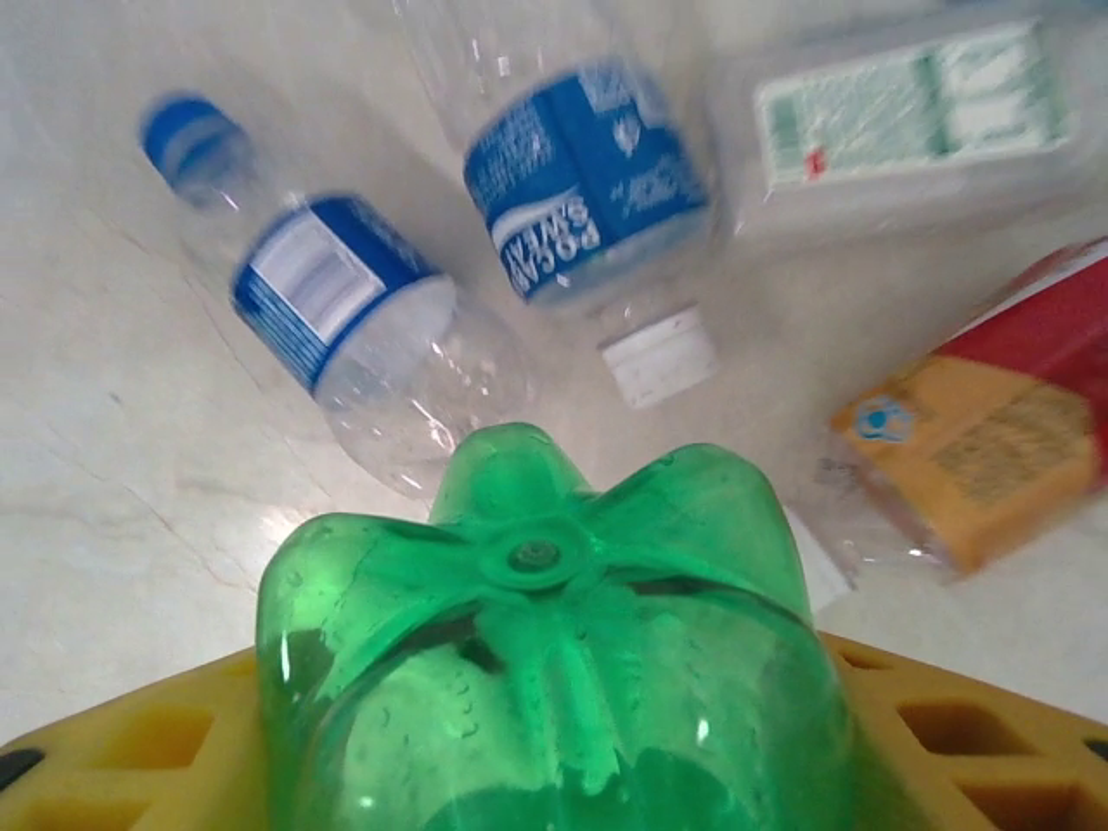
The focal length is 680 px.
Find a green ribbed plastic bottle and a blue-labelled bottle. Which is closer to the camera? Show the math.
Green ribbed plastic bottle: at (560, 657), depth ≈ 6.4 cm
Blue-labelled bottle: at (405, 364), depth ≈ 19.2 cm
Depths: 6.4 < 19.2
Closer: green ribbed plastic bottle
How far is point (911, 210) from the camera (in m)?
0.172
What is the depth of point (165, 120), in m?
0.220
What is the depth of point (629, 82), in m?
0.177
